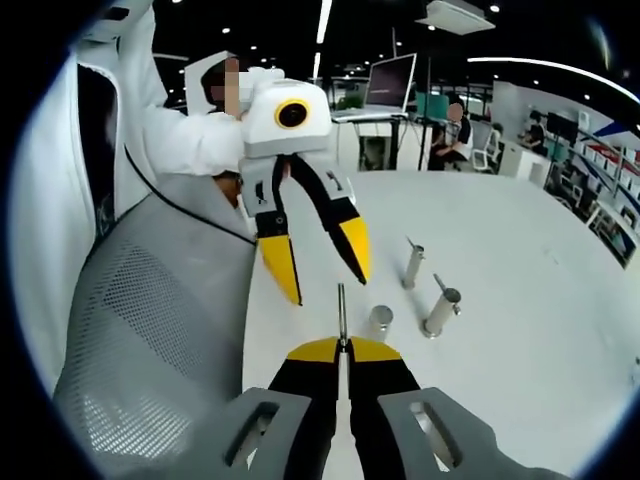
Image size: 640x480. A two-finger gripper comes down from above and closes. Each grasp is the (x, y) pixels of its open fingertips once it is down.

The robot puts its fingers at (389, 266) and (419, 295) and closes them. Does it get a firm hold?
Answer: No

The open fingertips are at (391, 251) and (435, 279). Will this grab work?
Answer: Yes

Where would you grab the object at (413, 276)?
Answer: [[397, 276], [426, 258]]

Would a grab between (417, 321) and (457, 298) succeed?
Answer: Yes

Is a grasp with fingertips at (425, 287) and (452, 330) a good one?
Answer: Yes

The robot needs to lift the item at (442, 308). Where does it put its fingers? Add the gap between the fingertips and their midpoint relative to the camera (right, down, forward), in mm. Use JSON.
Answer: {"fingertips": [[418, 278], [458, 342]], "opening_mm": 89, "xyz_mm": [108, 65, 193]}

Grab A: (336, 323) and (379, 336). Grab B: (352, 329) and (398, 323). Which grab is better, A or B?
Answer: B

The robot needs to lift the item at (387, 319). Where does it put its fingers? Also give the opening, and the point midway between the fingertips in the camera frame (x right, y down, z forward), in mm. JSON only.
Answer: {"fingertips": [[355, 327], [398, 338]], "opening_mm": 41, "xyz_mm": [40, 80, 177]}

